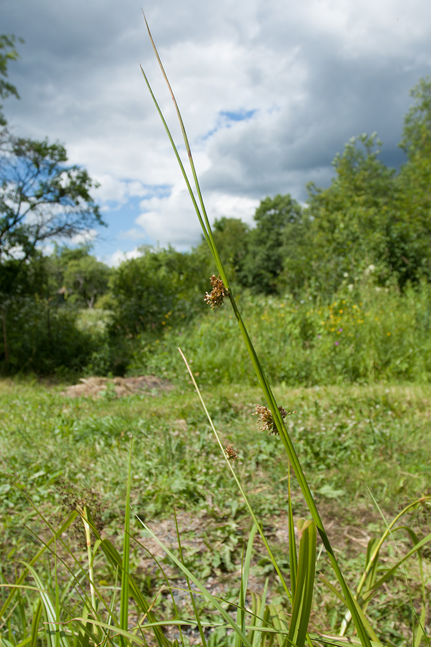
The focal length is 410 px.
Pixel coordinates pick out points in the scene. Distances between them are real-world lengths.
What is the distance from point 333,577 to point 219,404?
2032 mm

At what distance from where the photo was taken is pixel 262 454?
2.81 m

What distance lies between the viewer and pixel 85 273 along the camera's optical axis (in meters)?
40.0

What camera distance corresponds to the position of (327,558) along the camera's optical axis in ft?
5.79

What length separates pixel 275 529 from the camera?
2188 mm

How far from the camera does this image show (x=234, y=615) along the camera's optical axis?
5.23 feet

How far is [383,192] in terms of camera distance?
26453mm

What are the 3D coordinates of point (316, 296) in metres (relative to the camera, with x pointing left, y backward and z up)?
(-1.85, -7.45, 0.49)

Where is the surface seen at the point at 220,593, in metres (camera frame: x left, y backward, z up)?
(-0.02, -1.72, -1.15)

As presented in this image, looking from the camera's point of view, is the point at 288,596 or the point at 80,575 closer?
the point at 288,596

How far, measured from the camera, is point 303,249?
10062 mm

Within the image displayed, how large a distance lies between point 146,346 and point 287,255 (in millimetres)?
26053

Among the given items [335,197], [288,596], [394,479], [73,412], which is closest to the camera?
[288,596]

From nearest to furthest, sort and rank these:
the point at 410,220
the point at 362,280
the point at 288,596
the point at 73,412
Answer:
the point at 288,596 < the point at 73,412 < the point at 362,280 < the point at 410,220

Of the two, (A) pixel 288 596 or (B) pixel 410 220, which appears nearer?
(A) pixel 288 596

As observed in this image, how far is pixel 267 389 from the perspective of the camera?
363mm

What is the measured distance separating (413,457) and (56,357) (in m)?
5.68

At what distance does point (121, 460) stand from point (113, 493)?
387mm

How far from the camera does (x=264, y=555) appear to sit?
6.62 ft

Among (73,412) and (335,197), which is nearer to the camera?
(73,412)

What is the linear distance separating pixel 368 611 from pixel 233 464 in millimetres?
1347

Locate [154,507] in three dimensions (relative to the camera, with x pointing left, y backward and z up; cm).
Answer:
(34, -226, -102)

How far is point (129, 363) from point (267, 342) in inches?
93.1
